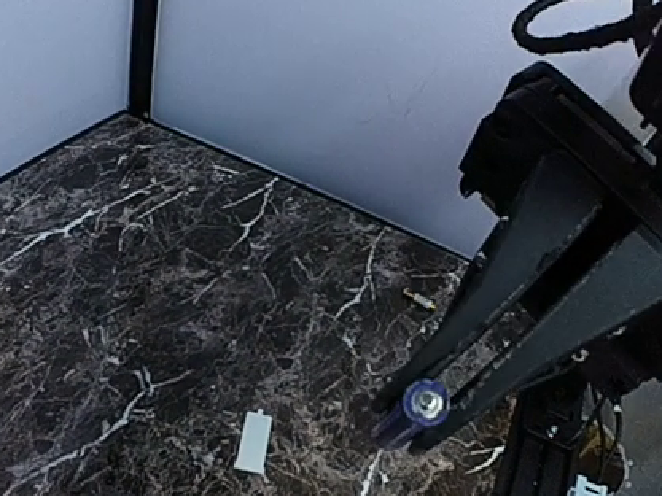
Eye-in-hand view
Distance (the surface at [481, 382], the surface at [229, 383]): 0.418 metres
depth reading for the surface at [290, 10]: 0.727 metres
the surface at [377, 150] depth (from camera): 0.783 metres
